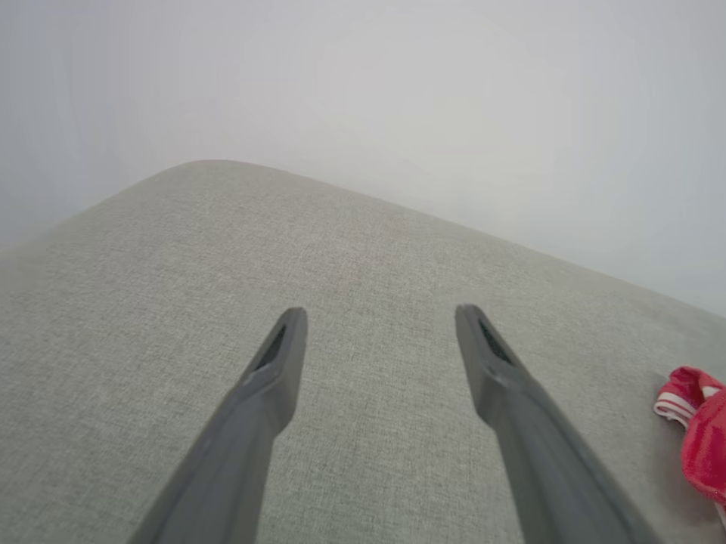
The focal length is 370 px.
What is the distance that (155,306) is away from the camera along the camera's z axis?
24.7 centimetres

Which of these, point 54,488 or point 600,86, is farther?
point 600,86

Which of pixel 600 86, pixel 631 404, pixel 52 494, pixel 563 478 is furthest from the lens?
pixel 600 86

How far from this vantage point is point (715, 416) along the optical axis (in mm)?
212

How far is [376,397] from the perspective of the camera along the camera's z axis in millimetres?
221

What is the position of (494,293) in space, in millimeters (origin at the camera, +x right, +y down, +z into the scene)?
(119, 19, 330)

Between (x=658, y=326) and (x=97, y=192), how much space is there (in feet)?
3.06

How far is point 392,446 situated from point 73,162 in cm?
81.6

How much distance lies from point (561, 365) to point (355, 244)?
0.657ft

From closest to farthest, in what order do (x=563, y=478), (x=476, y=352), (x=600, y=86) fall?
(x=563, y=478) < (x=476, y=352) < (x=600, y=86)

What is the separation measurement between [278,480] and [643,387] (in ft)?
0.89

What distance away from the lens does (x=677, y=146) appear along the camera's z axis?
504 mm

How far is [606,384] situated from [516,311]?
0.280 ft

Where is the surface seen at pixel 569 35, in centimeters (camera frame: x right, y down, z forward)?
(26.4, -30.5, 44.4)

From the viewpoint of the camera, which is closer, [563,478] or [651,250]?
[563,478]

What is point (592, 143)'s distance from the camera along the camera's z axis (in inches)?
20.78

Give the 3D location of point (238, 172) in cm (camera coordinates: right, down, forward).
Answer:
(-15.0, -12.1, 45.3)

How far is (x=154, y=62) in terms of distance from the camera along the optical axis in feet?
1.90

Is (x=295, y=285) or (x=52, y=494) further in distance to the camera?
(x=295, y=285)

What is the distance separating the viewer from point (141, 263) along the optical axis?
0.28 metres

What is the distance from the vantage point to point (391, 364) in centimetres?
24.1

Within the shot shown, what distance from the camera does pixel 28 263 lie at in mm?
264

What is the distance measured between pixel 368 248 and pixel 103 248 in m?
0.21
